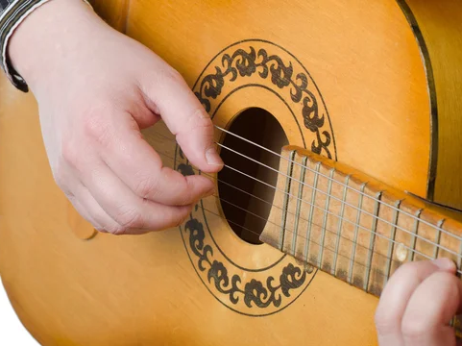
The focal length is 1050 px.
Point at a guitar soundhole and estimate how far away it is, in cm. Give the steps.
Location: (246, 160)
Edge pixels: (243, 239), (257, 108)
Span in the image = sqrt((257 - 243)**2 + (239 - 108)**2) = 132 px
True span ~ 8.3 cm
Depth = focal length * true span / span in the image = 1050 * 8.3 / 132 = 66.0 cm
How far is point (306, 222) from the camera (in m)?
0.548
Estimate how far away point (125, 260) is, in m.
0.697
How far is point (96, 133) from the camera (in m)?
0.572
